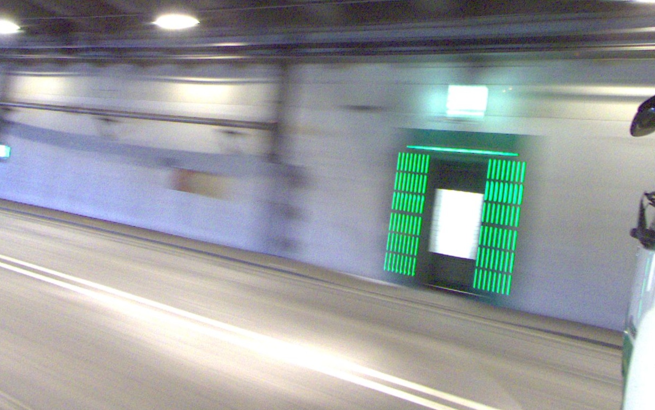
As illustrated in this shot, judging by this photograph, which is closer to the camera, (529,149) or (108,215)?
(529,149)

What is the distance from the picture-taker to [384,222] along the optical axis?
9730mm

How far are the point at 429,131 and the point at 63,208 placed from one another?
10030 mm

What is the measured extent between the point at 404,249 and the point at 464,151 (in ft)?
6.42

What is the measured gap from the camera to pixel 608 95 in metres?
8.16

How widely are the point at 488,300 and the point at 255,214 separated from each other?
4969 millimetres

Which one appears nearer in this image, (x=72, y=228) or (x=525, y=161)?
(x=525, y=161)

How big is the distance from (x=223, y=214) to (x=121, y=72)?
16.0 ft

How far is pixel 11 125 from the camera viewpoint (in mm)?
14788

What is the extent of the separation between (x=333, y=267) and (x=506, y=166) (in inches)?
143

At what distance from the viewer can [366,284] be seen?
9.20 metres

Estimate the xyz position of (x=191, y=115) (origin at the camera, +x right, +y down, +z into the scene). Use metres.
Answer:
(-3.18, -2.00, 12.06)

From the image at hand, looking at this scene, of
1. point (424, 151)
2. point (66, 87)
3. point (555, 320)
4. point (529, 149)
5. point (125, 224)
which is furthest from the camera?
point (66, 87)

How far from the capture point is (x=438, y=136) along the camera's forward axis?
30.6 ft

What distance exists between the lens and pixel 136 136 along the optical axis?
505 inches

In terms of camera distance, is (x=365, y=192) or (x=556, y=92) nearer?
(x=556, y=92)

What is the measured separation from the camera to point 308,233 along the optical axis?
34.4 feet

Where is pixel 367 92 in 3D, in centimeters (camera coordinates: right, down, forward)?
(78, -209, 1007)

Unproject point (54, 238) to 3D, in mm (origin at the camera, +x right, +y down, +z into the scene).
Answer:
(-5098, 594, 9600)

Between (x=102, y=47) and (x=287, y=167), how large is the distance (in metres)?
6.42

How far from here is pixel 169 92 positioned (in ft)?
40.8

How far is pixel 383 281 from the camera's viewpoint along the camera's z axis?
9.64 meters

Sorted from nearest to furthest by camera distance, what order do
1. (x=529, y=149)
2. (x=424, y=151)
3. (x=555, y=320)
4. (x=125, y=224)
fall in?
(x=555, y=320)
(x=529, y=149)
(x=424, y=151)
(x=125, y=224)
